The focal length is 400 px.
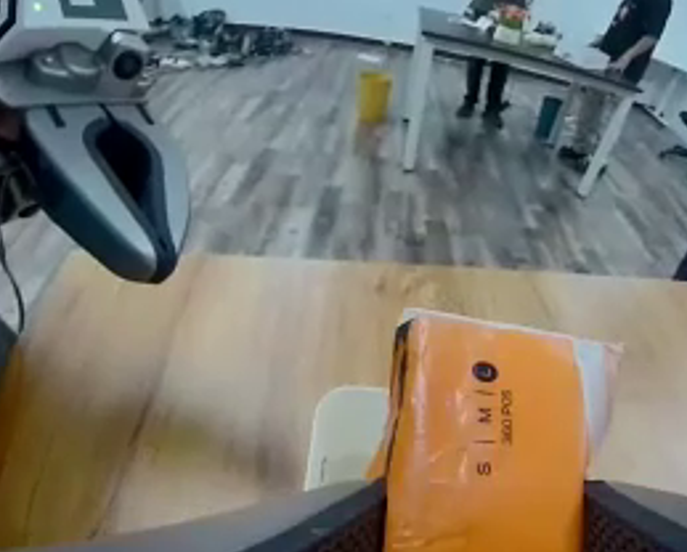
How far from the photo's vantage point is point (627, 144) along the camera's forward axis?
2768 mm

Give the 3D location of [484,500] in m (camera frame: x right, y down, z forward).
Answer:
(0.032, 0.057, 0.088)

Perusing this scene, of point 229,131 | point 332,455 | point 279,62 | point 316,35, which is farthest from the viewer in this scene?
point 316,35

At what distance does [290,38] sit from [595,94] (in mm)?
2596

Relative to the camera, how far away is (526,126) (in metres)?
2.689

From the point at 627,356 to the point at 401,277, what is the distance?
0.939 feet

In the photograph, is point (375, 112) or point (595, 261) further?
point (375, 112)

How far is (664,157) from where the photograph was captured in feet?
8.826

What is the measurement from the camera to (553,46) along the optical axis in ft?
5.442

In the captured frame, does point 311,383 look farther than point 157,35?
No

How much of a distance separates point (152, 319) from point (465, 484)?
39.9cm

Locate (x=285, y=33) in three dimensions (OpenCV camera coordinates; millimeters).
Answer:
(-607, -2063, 3313)

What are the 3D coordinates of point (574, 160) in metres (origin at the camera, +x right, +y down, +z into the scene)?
(1.537, -0.828, 2.373)

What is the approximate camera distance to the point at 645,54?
5.423ft

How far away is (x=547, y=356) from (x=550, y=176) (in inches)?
96.96

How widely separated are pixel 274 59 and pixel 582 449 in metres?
3.596

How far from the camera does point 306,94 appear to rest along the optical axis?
8.622ft

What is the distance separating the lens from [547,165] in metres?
2.260

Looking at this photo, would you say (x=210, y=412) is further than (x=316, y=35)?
No

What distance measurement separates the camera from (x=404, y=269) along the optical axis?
1.578 feet

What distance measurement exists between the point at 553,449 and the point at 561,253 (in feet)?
5.993

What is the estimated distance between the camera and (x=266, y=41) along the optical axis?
3.160 meters

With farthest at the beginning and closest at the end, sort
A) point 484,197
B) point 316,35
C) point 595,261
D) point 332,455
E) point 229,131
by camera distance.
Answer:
point 316,35 > point 229,131 > point 484,197 > point 595,261 > point 332,455
